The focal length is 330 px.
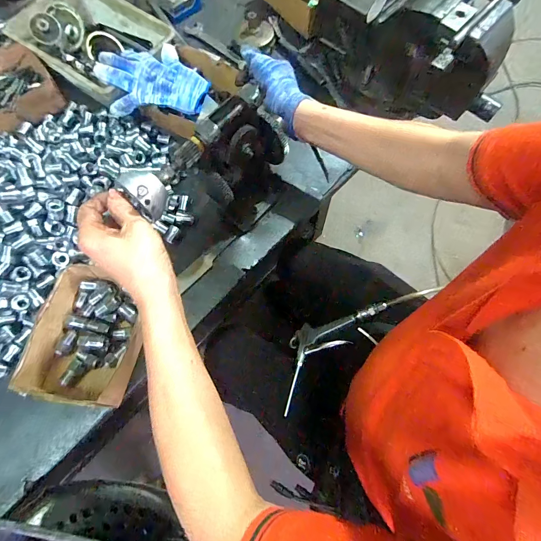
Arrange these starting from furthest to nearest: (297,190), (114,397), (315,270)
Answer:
(315,270), (297,190), (114,397)

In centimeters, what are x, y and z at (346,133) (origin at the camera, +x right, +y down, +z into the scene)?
(10.0, -17.9, 44.4)

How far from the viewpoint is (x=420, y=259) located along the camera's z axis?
117.1 cm

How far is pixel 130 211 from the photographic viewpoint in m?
0.31

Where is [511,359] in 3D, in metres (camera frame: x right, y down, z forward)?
(0.148, 0.055, 0.198)

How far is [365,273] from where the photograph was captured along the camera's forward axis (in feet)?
2.01

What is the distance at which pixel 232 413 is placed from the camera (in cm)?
55.6

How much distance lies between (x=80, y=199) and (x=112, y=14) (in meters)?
0.41

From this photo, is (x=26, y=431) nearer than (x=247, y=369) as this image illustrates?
Yes

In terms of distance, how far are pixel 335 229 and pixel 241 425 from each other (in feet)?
2.73

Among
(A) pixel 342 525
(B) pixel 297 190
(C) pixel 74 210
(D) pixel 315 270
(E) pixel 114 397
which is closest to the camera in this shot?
(A) pixel 342 525

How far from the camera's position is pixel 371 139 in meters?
0.43

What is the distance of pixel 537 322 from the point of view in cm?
19.6

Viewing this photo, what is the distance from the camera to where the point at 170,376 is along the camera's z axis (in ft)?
0.91

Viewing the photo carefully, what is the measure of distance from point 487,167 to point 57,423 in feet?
1.92

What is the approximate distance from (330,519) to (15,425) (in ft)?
1.39

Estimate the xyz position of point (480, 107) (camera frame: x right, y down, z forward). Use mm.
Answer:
(335, -258, 538)

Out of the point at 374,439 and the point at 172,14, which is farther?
the point at 172,14

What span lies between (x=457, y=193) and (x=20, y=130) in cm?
66.3

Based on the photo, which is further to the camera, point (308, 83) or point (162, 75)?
point (308, 83)

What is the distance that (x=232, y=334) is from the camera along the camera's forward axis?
0.61 meters

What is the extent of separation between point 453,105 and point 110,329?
0.63 metres

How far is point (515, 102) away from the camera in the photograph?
58.34 inches
